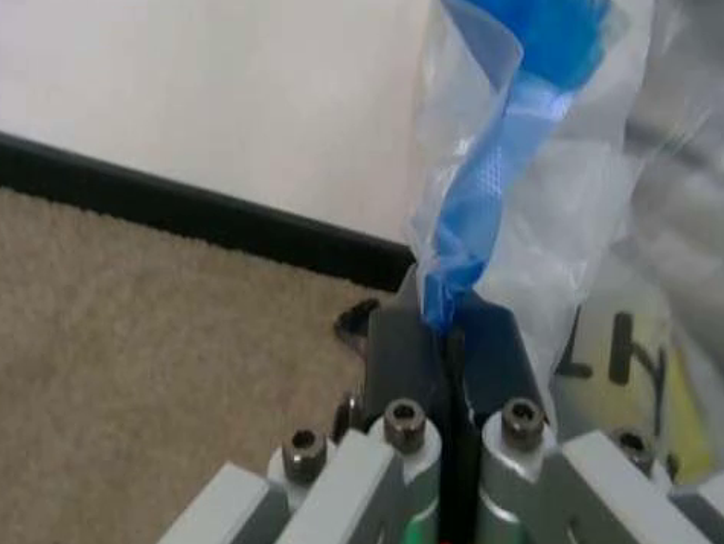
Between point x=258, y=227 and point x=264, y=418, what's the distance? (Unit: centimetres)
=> 15.5 centimeters
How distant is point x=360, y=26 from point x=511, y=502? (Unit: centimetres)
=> 37.7 centimeters
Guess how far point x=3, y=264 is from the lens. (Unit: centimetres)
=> 47.1 centimeters
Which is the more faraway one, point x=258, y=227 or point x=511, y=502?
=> Point x=258, y=227
